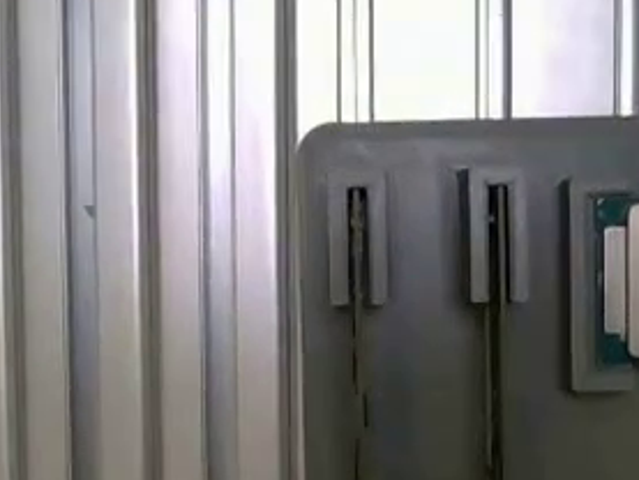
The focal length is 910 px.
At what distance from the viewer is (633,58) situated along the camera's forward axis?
0.261 metres

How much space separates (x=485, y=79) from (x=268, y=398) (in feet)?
0.364

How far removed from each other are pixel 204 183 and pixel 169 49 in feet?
0.130

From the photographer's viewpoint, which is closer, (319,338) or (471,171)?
(471,171)

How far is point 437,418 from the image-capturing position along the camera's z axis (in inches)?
9.95

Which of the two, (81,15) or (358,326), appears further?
(81,15)

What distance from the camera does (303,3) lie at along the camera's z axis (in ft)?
0.865

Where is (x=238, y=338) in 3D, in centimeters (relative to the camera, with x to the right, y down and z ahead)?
(-2.3, 2.9, 26.3)

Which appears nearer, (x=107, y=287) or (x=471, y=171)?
(x=471, y=171)

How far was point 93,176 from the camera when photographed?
0.266 m

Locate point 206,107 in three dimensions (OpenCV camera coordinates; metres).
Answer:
(-0.032, -0.038, 0.265)

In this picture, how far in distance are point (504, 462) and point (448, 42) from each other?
0.119 metres

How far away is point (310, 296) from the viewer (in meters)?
0.256

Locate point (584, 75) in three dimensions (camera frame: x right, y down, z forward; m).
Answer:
(0.076, -0.047, 0.260)

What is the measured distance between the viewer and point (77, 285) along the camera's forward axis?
0.267 m

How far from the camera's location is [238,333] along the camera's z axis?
10.35 inches

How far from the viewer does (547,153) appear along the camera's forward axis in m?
0.253

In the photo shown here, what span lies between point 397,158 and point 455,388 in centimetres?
6.7

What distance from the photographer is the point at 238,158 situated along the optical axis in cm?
26.4

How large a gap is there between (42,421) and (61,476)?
1.7cm

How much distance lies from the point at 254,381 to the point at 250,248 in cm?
3.9
